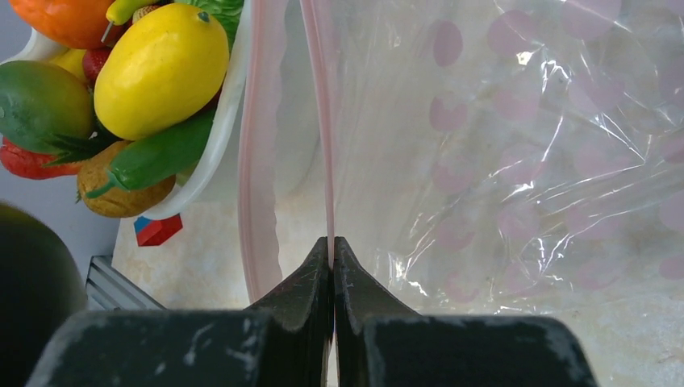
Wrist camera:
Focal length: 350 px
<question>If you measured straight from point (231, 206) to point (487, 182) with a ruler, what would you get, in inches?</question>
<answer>Approximately 11.9 inches.</answer>
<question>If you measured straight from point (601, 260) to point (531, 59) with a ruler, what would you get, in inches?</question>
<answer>Approximately 6.3 inches.</answer>
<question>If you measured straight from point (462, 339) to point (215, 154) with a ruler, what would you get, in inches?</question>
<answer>Approximately 9.0 inches.</answer>
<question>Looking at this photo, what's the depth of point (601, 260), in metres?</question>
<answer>About 0.239 metres.</answer>
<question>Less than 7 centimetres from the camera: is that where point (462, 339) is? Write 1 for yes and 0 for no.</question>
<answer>1</answer>
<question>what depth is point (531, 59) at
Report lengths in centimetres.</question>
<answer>About 27.2 centimetres from the camera.</answer>
